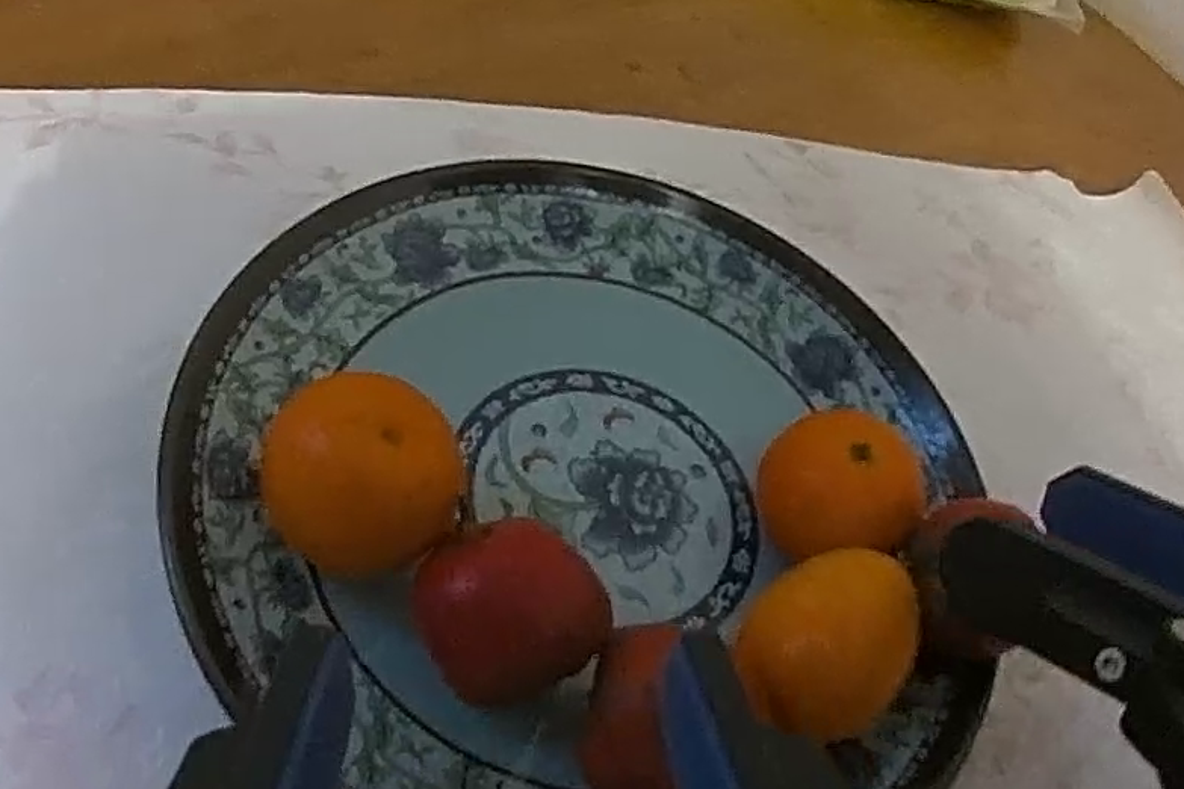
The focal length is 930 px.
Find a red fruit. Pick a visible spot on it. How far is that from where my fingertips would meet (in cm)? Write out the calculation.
Where the fingertips would meet: pixel (495, 660), depth ≈ 13.1 cm
Red fruit: pixel (510, 609), depth ≈ 14.3 cm
Ahead = object depth − fingertip depth = 14.3 − 13.1 = 1.2 cm
Right of the fingertips ≈ 0.2 cm
Down from the fingertips ≈ -0.5 cm
Straight-line distance = √(ahead² + right² + down²) = √(1.2² + 0.2² + (-0.5)²) = 1.3 cm
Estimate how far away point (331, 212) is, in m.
0.201
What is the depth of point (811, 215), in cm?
27.5
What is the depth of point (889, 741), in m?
0.162
